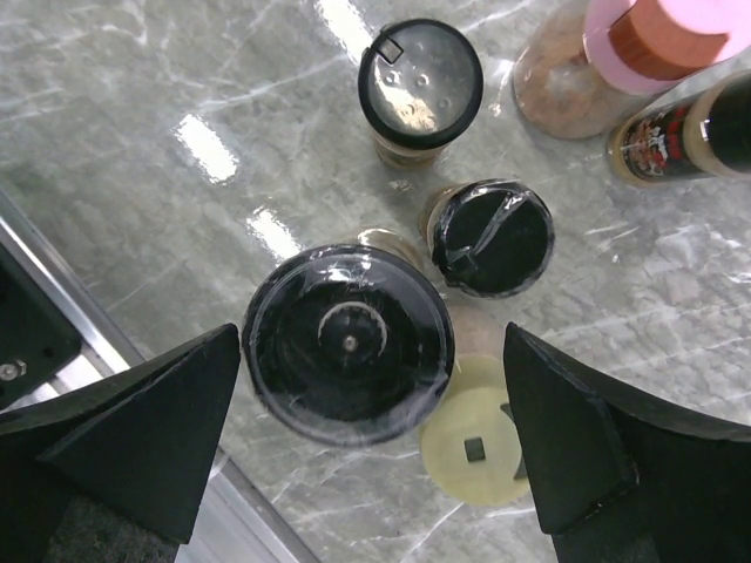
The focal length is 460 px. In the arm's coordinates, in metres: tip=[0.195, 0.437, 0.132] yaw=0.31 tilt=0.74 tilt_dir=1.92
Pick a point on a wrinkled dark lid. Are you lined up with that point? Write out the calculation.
Wrinkled dark lid: pixel (494, 237)
Going straight down, the gripper lands at: (368, 336)
Offset right in the picture: about 0.042 m
Offset up in the picture: about 0.032 m
Picture right, in the arm's axes = (cos(yaw), sin(yaw)) = (cos(0.31), sin(0.31)) = (0.952, 0.305)
Picture up, in the arm's axes = (-sin(yaw), cos(yaw)) = (-0.305, 0.952)
Move = offset right * picture right + offset up * picture up = 0.042 * (0.952, 0.305) + 0.032 * (-0.305, 0.952) = (0.030, 0.043) m
Target = tip + move = (0.195, 0.437) + (0.030, 0.043) = (0.225, 0.480) m
Distance to move = sqrt(0.030^2 + 0.043^2) = 0.052 m
Lined up (within 0.02 m)? 0.052 >= 0.02, so no
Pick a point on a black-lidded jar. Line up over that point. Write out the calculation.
Black-lidded jar: pixel (420, 70)
Going straight down, the gripper lands at: (368, 336)
Offset right in the picture: about 0.016 m
Offset up in the picture: about 0.084 m
Picture right, in the arm's axes = (cos(yaw), sin(yaw)) = (cos(0.31), sin(0.31)) = (0.952, 0.305)
Picture up, in the arm's axes = (-sin(yaw), cos(yaw)) = (-0.305, 0.952)
Move = offset right * picture right + offset up * picture up = 0.016 * (0.952, 0.305) + 0.084 * (-0.305, 0.952) = (-0.010, 0.085) m
Target = tip + move = (0.195, 0.437) + (-0.010, 0.085) = (0.185, 0.522) m
Distance to move = sqrt((-0.010)^2 + 0.085^2) = 0.086 m
Already lined up (within 0.02 m)? 0.086 >= 0.02, so no
